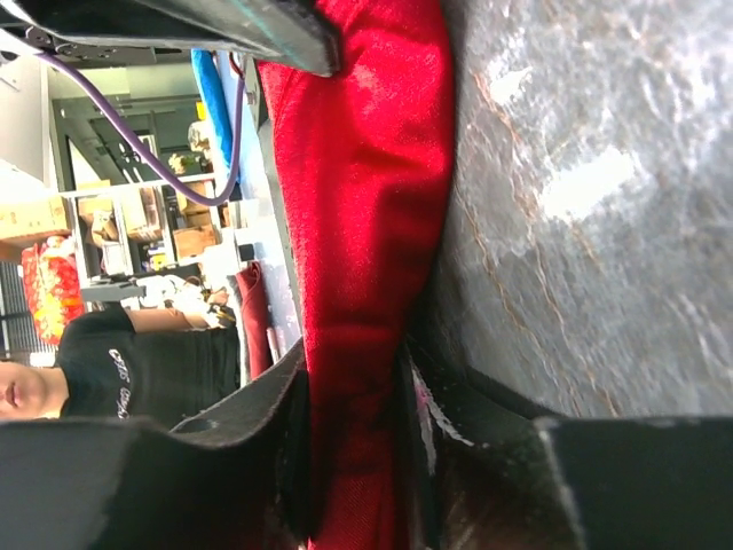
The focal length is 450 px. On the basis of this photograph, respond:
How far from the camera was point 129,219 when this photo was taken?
3207 mm

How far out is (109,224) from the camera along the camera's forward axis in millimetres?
3261

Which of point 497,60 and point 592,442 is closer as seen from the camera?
point 592,442

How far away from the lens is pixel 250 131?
481 mm

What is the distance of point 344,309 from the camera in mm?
105

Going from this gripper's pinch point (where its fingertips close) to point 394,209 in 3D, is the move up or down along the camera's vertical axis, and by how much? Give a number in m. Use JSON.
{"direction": "up", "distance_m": 0.036}

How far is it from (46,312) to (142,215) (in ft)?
3.085

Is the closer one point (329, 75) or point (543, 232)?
point (543, 232)

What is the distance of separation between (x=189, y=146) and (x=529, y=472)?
4.938m

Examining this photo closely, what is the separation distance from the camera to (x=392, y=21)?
9.0 cm

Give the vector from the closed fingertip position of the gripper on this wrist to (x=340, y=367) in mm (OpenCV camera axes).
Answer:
(-4, 1, -41)

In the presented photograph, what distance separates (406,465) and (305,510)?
1.02 inches

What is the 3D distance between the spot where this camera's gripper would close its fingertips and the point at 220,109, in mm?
690

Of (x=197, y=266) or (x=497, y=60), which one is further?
(x=197, y=266)

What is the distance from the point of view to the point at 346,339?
10.6 cm

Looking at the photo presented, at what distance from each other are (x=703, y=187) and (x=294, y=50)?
0.264 feet

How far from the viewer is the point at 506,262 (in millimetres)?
87

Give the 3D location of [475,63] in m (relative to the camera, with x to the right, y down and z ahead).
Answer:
(0.021, -0.040, 0.084)

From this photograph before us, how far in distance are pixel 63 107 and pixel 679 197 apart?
15.821ft

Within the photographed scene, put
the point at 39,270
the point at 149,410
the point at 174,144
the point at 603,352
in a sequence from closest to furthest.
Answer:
the point at 603,352
the point at 149,410
the point at 39,270
the point at 174,144

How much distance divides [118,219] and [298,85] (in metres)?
3.580

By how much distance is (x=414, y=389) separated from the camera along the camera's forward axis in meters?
0.098

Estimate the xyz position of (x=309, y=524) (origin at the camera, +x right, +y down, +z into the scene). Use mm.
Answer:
(-13, 61, 109)

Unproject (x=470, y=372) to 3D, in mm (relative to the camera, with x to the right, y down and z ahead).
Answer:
(26, 24, 110)

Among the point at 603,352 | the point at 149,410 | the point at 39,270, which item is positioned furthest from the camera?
the point at 39,270

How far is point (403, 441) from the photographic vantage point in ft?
0.338

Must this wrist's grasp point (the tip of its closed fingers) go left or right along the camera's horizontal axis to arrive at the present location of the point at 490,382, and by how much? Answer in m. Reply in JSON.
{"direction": "right", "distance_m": 0.031}
